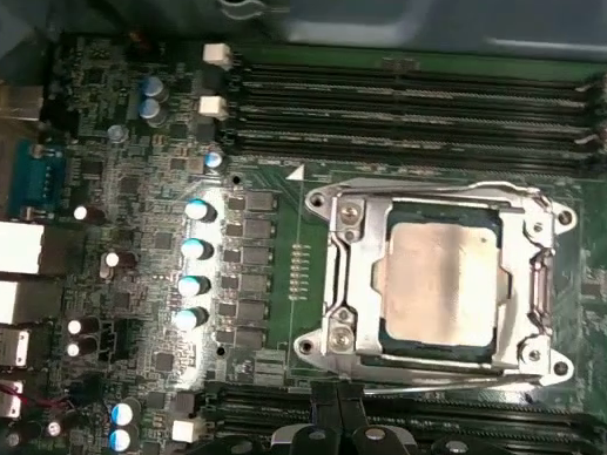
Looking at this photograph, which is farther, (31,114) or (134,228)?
(134,228)

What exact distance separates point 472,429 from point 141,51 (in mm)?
194

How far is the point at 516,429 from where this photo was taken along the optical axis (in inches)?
6.60

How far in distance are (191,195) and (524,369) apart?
0.139m

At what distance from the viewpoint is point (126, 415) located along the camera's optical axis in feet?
0.552

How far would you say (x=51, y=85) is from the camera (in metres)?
0.184

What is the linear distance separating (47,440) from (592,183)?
0.753 ft

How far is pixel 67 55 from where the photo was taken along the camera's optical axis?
19.0 cm

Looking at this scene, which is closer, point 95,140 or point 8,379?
point 8,379

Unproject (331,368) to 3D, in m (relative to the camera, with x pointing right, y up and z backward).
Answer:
(0.011, -0.053, -0.173)

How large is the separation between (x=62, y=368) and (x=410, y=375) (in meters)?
0.131

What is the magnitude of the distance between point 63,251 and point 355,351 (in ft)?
0.368

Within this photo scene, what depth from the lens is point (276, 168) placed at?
0.182m

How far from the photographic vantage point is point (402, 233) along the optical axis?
0.560ft

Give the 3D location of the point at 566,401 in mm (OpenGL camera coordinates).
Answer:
(97, -64, -170)

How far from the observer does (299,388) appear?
0.570 ft

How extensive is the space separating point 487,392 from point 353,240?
0.074 meters

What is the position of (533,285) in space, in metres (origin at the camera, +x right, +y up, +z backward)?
(0.084, -0.021, -0.168)

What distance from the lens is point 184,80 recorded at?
187 mm

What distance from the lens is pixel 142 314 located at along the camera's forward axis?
7.06 inches
